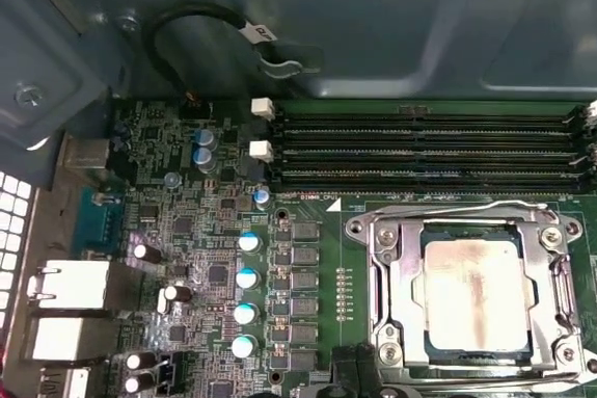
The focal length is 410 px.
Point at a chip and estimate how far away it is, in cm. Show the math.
Location: (305, 231)
Edge pixels: (292, 231), (318, 231)
Apparent span = 318 - 292 = 26 px
Actual span ≈ 1.1 cm
Depth = focal length * actual span / apparent span = 410 * 1.1 / 26 = 17.3 cm
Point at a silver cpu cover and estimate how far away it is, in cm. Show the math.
Location: (473, 306)
Edge pixels: (370, 303), (573, 294)
Apparent span = sqrt((573 - 370)^2 + (303 - 294)^2) = 203 px
Actual span ≈ 8.2 cm
Depth = focal length * actual span / apparent span = 410 * 8.2 / 203 = 16.6 cm
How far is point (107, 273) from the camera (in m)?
0.14
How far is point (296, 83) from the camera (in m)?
0.19
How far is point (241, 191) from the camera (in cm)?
18.2
